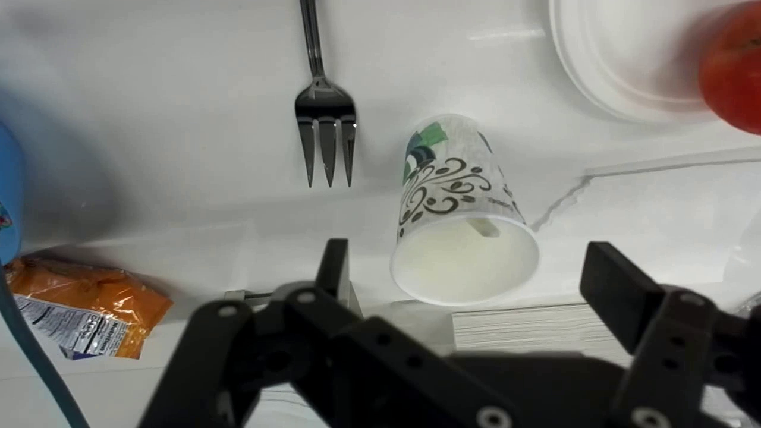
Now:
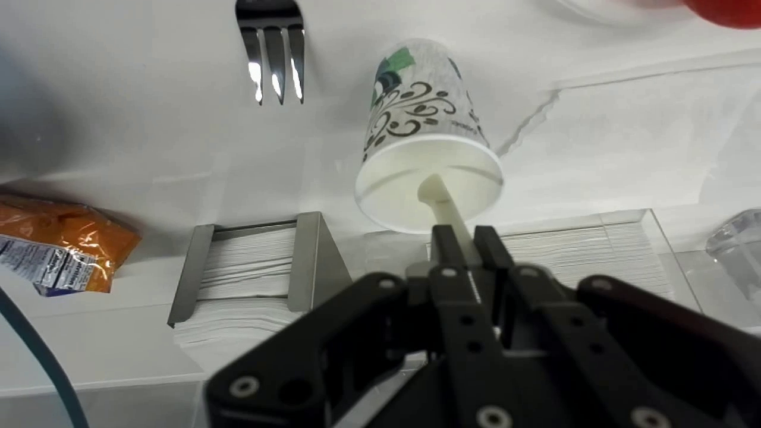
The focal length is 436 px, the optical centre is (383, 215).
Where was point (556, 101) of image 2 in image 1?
[586, 186]
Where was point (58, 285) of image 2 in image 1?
[89, 351]
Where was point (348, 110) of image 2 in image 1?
[387, 190]
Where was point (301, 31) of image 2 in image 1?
[353, 124]
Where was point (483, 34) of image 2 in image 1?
[520, 128]
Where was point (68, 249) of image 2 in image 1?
[102, 315]
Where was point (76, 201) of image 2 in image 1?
[114, 266]
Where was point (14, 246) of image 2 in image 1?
[53, 312]
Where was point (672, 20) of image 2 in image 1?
[695, 122]
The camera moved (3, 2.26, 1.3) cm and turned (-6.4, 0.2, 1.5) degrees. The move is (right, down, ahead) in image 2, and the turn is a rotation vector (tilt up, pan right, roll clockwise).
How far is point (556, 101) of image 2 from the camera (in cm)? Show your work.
Same point in image 1: (586, 186)
Lens distortion: small
Without the rotation = (586, 186) rotated by (6.4, -0.2, -1.5) degrees = (586, 131)
Shift in x = 586 - 556 = 30 px
Pixels from centre = 586 - 383 = 203 px
Depth = (focal length · move right - pixels from centre · move ahead) / shift = (436 · 3 - 203 · 1.3) / 30 = (1308 - 263.9) / 30 = 1044.1 / 30 = 34.8 cm
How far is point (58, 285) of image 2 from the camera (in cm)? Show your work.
Same point in image 1: (89, 351)
Lens distortion: small
Without the rotation = (89, 351) rotated by (6.4, -0.2, -1.5) degrees = (98, 307)
Shift in x = 98 - 58 = 40 px
Pixels from centre = 98 - 383 = -285 px
Depth = (focal length · move right - pixels from centre · move ahead) / shift = (436 · 3 - (-285) · 1.3) / 40 = (1308 - (-370.5)) / 40 = 1678.5 / 40 = 42.0 cm
